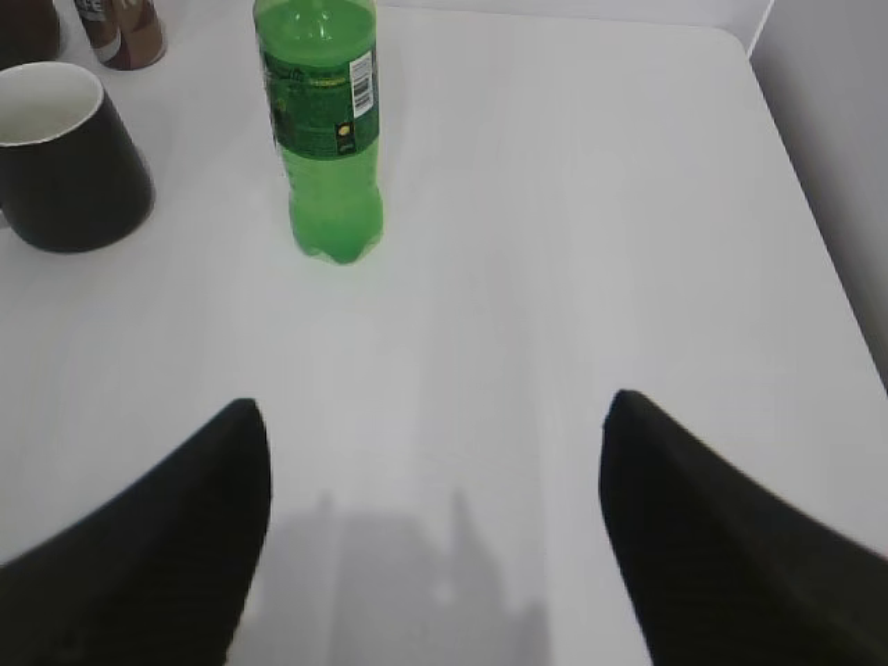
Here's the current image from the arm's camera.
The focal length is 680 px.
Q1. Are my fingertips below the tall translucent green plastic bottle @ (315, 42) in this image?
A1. yes

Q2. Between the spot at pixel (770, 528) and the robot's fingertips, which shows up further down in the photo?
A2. the spot at pixel (770, 528)

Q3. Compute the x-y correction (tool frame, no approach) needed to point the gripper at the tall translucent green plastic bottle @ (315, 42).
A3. left: 54 millimetres and up: 54 millimetres

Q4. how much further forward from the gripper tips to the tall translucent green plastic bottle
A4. 245 millimetres

